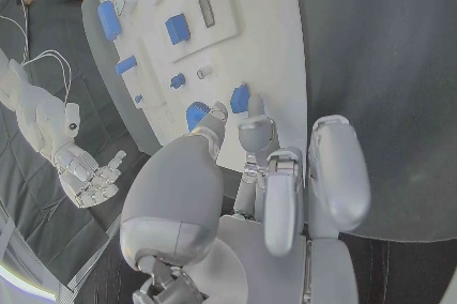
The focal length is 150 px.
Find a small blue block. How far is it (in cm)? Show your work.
Position in the image: (178, 26)
Edge pixels: (173, 16), (181, 39)
Apparent size = √((181 − 173)² + (39 − 16)²) = 24 px
Physical size ≈ 2.1 cm
Depth = focal length × physical size ÷ apparent size = 150 × 2.1 ÷ 24 = 13.1 cm
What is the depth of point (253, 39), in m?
0.114
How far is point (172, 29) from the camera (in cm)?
12.4
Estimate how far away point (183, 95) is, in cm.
21.1
